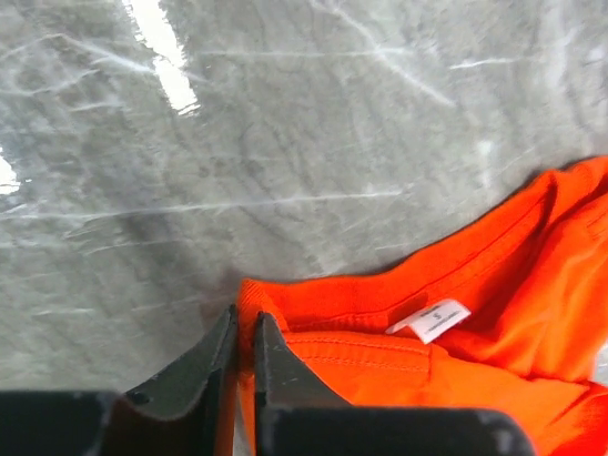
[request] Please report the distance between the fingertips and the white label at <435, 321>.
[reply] 9.7 cm in a straight line.
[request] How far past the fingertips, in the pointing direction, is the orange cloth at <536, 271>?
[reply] About 5.0 cm along the axis.
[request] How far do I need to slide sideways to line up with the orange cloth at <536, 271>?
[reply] Roughly 13.3 cm to the right for the orange cloth at <536, 271>.
